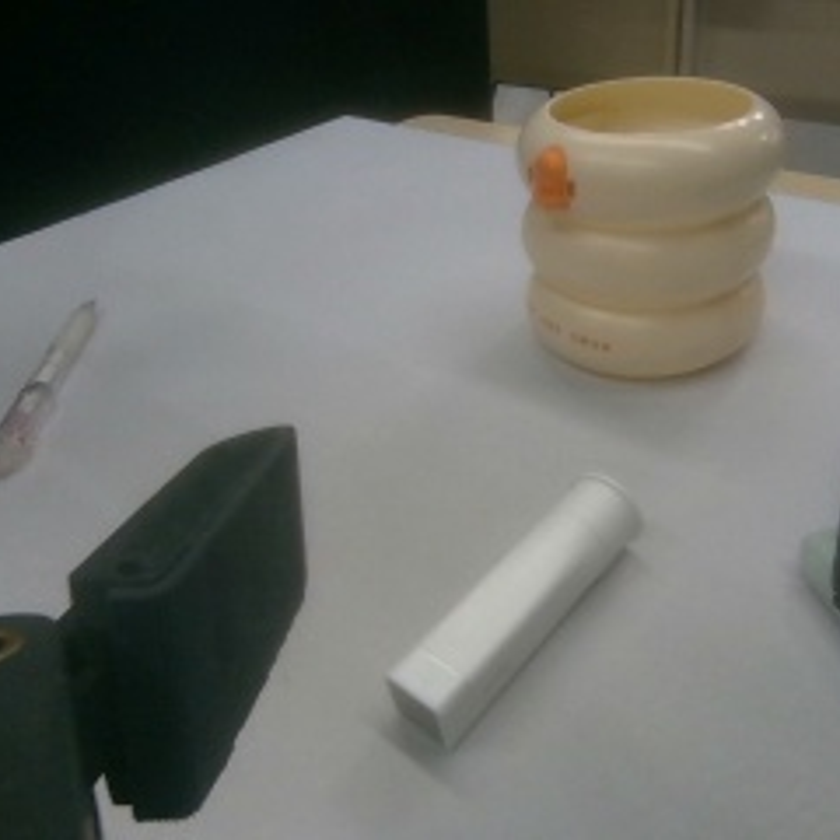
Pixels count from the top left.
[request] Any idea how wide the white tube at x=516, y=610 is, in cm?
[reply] Maybe 2.4 cm.
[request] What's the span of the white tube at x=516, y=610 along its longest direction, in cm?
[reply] About 8.8 cm, I think.
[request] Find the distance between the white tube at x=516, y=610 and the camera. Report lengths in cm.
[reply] About 20.1 cm from the camera.
